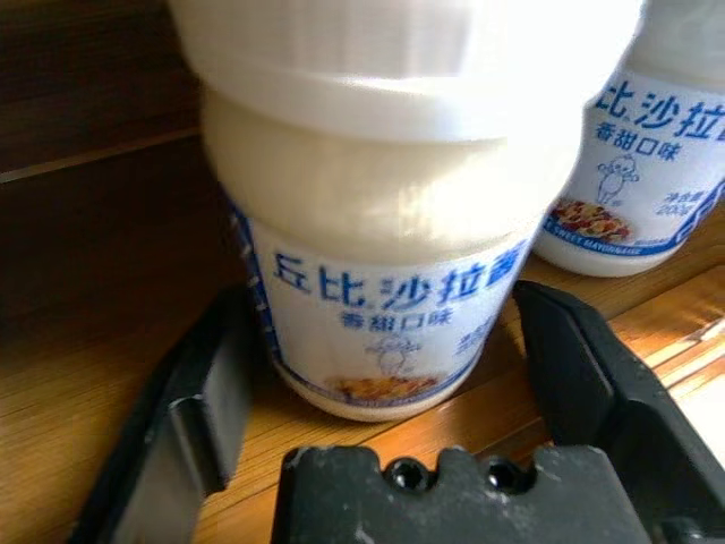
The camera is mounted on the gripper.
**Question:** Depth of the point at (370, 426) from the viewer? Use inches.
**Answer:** The depth is 4.1 in.

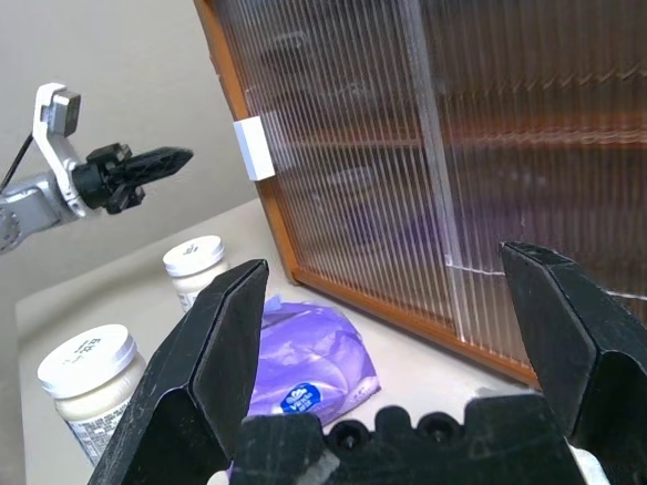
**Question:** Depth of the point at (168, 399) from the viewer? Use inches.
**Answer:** The depth is 2.6 in.

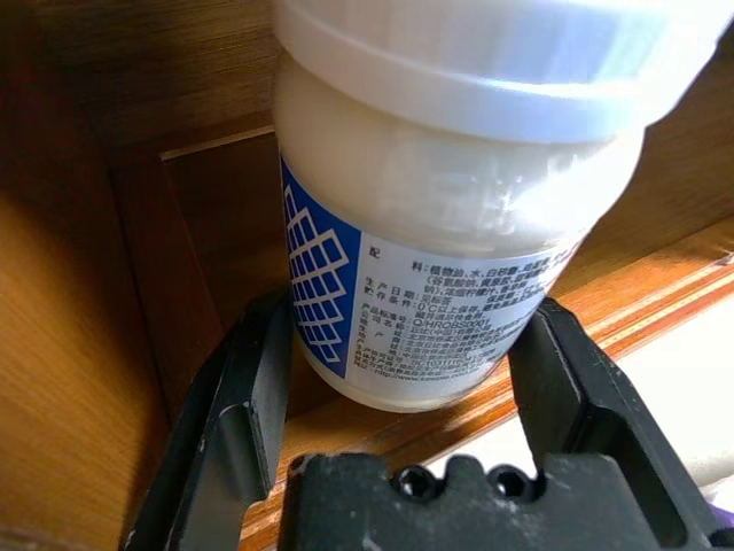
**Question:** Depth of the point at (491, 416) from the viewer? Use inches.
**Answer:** The depth is 4.7 in.

